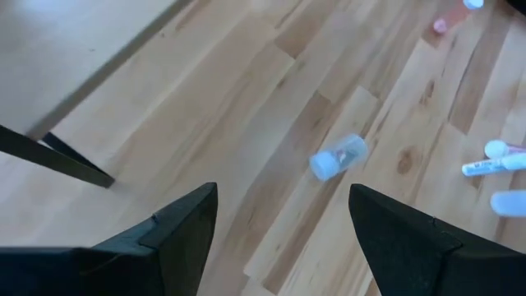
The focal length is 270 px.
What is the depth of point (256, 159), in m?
0.308
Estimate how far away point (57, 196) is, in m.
0.255
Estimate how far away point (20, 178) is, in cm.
25.1
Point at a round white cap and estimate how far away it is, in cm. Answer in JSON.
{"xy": [324, 164], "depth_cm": 29.6}
